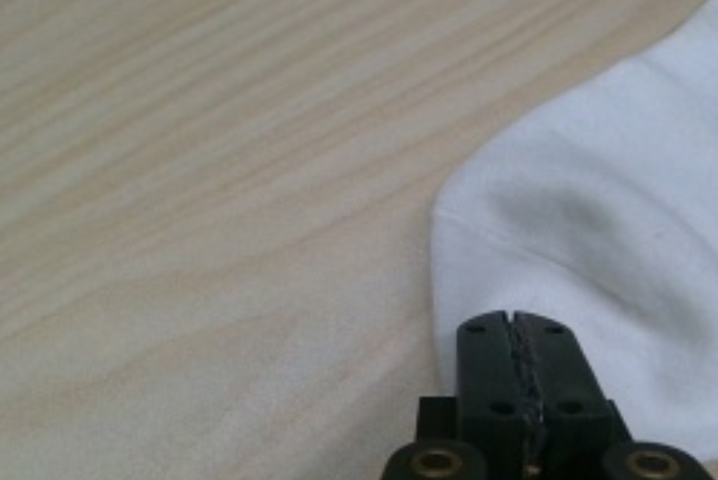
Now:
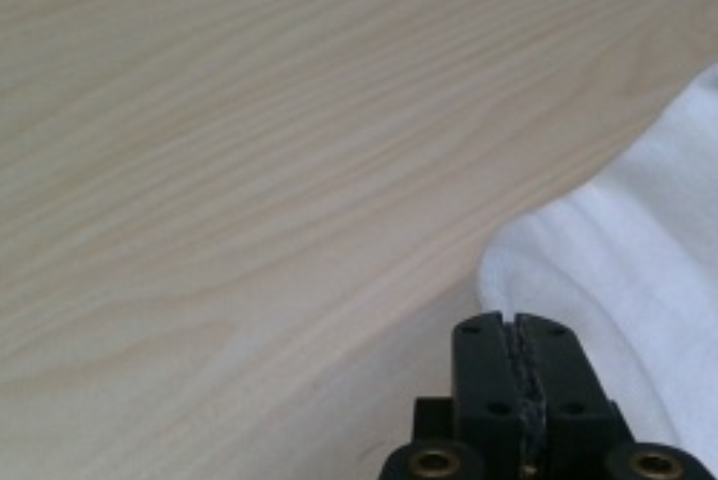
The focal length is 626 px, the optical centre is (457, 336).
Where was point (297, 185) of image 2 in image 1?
[385, 88]
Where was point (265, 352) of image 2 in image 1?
[344, 364]
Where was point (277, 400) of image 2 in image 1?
[365, 451]
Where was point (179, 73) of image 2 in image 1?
out of view
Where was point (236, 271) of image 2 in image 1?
[296, 229]
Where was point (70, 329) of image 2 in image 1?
[44, 327]
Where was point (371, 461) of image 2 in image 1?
out of view
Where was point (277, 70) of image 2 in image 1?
out of view
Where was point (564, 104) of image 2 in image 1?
out of view
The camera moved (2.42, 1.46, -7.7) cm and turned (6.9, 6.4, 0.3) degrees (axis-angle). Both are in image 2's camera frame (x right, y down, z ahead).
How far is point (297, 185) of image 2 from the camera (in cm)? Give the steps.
In image 1: (385, 88)
Lens distortion: small
Without the rotation = (385, 88) rotated by (-6.9, -6.4, -0.3) degrees = (316, 168)
Disparity in x = 316 - 297 = 19 px
Pixels from centre = 316 - 457 = -141 px
Depth = (focal length * move right - pixels from centre * move ahead) / disparity = (626 * 2.42 - (-141) * (-7.7)) / 19 = (1514.92 - 1085.7) / 19 = 429.22 / 19 = 22.6 cm
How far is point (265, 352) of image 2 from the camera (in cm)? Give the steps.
In image 1: (344, 364)
Lens distortion: small
Without the rotation = (344, 364) rotated by (-6.9, -6.4, -0.3) degrees = (268, 443)
Disparity in y = 443 - 352 = 91 px
Pixels from centre = 443 - 336 = 107 px
Depth = (focal length * move down - pixels from centre * move ahead) / disparity = (626 * 1.46 - 107 * (-7.7)) / 91 = (913.96 - (-823.9)) / 91 = 1737.86 / 91 = 19.1 cm
